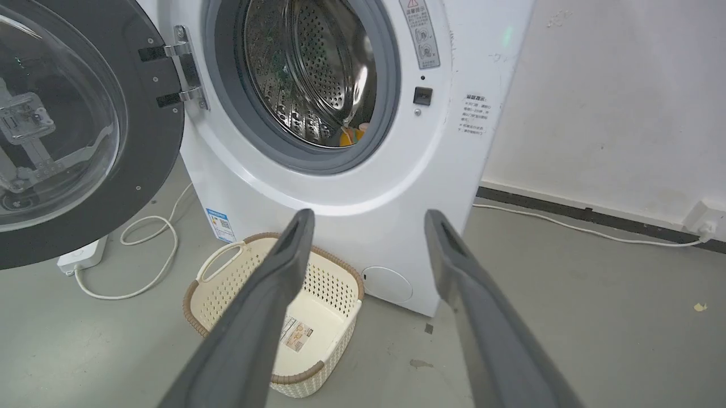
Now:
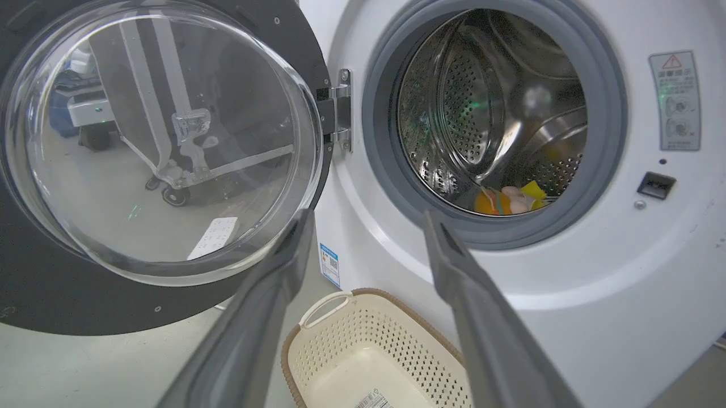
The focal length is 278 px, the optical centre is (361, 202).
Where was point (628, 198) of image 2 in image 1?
[410, 108]
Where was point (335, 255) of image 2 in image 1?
[224, 216]
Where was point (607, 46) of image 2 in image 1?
out of view
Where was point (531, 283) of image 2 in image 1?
[373, 189]
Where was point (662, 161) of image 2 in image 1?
[422, 77]
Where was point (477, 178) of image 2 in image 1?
[345, 122]
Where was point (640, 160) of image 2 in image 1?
[410, 79]
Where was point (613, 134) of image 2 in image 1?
[390, 62]
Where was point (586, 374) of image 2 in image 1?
[420, 244]
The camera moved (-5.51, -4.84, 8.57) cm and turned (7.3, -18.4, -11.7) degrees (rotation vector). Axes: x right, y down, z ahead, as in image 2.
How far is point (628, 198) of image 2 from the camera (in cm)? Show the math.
In image 1: (410, 108)
Lens distortion: too large to triangulate
Depth ≈ 25.6 cm
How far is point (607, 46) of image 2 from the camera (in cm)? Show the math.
In image 1: out of view, so can't triangulate
Depth ≈ 23.0 cm
